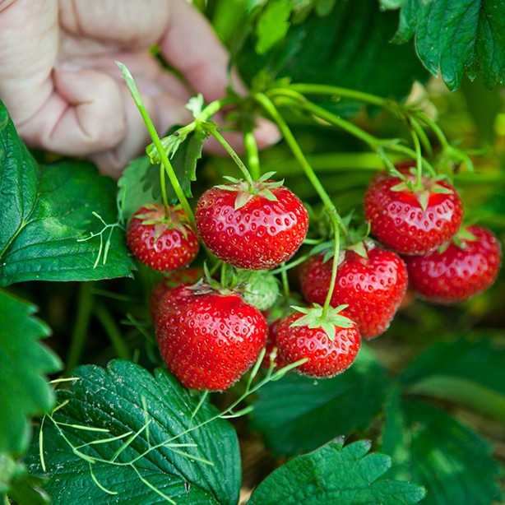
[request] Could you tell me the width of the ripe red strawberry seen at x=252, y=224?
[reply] 1.3 in
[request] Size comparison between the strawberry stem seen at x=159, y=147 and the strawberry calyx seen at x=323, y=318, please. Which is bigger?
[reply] the strawberry stem
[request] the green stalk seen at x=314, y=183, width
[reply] 0.1 in
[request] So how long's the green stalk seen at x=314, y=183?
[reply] 2.9 in
